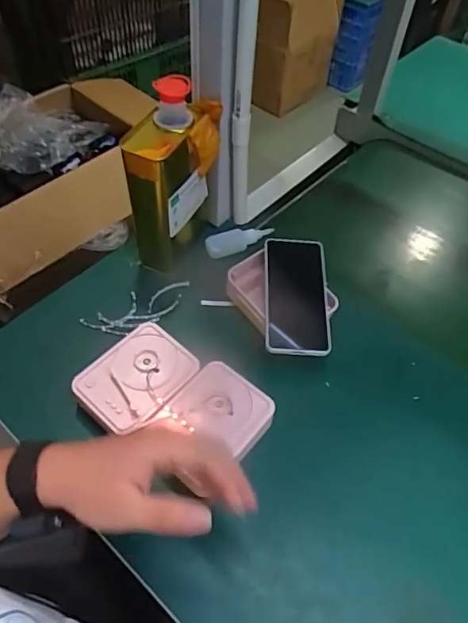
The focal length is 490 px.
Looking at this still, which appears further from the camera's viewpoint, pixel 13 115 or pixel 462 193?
pixel 13 115

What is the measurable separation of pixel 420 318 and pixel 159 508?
0.472 metres

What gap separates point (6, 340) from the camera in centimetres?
57.4

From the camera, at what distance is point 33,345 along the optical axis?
57.0 centimetres

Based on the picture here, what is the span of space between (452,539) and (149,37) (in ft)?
5.612

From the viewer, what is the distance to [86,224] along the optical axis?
1388 millimetres

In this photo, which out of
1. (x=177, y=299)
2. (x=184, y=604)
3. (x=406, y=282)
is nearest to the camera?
(x=184, y=604)

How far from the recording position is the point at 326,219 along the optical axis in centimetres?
86.8

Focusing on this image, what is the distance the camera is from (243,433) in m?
0.540

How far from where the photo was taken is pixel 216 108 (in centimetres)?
57.8

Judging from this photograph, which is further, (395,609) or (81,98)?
(81,98)

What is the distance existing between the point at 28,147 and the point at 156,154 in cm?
99.6

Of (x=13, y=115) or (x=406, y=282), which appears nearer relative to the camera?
(x=406, y=282)

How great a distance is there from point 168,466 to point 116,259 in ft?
1.295

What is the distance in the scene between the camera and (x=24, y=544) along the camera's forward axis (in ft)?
1.285

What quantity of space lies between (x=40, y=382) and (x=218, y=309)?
24.3 centimetres

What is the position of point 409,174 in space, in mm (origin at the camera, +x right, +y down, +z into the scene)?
(327, -255, 909)

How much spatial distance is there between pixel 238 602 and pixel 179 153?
0.490m

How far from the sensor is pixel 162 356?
573 millimetres

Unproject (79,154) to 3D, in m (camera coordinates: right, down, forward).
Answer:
(-0.455, -0.464, 1.439)

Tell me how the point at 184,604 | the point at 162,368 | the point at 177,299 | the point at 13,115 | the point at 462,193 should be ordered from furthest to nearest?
the point at 13,115
the point at 462,193
the point at 177,299
the point at 162,368
the point at 184,604

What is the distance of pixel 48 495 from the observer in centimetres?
39.1

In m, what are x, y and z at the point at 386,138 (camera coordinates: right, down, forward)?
(0.302, -0.342, 0.964)
